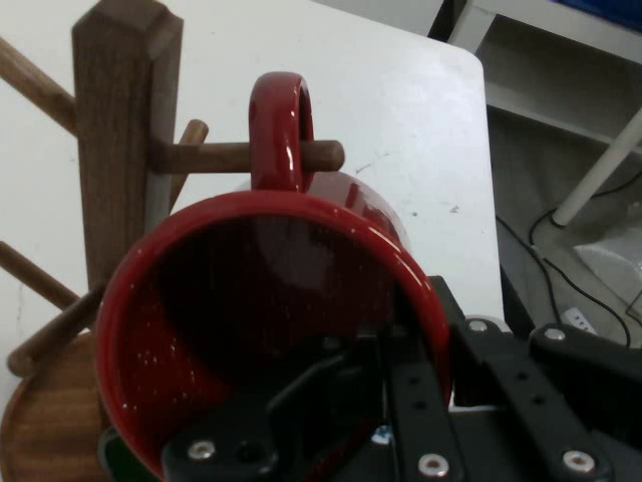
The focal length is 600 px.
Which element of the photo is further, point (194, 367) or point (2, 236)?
point (2, 236)

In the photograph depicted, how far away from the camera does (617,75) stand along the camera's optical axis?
150.6 centimetres

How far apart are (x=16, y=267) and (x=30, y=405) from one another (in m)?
0.143

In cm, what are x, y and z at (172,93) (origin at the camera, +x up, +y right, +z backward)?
(4.3, -4.3, -17.7)

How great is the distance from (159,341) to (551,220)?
1.372m

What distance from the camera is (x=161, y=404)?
0.185 metres

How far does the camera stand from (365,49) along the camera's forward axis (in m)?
0.712

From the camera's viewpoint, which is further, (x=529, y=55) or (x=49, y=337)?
(x=529, y=55)

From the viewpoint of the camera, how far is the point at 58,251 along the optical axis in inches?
18.12

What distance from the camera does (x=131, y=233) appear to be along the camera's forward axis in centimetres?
20.5

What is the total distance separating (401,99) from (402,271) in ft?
1.818

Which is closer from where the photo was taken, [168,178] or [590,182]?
[168,178]

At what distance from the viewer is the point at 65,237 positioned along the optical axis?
18.44 inches

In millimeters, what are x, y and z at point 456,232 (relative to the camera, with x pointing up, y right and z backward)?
(7, 129, -578)

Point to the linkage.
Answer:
(401, 423)

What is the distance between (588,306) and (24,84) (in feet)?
4.280

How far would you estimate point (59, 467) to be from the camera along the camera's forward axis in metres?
0.360

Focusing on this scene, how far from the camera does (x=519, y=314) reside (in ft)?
3.906
